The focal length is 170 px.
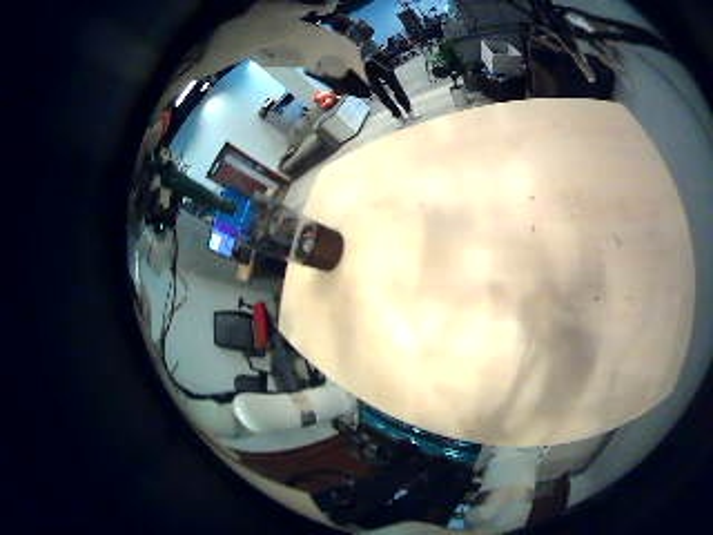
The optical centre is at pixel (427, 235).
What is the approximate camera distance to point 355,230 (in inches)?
16.47

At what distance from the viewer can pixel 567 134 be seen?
0.256 metres

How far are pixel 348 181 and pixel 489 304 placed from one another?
546mm

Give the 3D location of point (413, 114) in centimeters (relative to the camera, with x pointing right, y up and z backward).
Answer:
(-18.5, 152.8, -182.2)

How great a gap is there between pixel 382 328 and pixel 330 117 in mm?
2877

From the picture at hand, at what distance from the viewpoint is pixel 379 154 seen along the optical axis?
0.497 metres

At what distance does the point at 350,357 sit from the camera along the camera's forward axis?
296 mm

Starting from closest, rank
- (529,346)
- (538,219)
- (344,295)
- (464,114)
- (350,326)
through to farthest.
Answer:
(529,346)
(538,219)
(350,326)
(344,295)
(464,114)

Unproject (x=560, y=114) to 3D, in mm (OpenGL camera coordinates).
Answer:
(324, 295, -276)

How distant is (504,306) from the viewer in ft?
0.731

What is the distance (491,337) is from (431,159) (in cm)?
39.1

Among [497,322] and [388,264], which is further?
[388,264]

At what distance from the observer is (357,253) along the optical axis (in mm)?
386

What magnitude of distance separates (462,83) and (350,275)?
2248 millimetres

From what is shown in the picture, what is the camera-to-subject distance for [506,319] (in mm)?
214

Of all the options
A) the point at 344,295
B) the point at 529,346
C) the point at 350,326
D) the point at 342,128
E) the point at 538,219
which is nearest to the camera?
the point at 529,346

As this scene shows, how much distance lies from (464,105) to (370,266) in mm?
1989

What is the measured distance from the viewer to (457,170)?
34.2 centimetres

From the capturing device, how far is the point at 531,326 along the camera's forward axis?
19.6cm

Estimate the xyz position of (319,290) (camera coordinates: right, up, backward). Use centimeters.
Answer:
(-30.5, -15.6, -40.7)

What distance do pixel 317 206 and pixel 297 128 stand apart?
370.4 cm

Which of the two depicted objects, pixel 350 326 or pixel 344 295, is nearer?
pixel 350 326

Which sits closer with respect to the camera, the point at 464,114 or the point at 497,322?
the point at 497,322
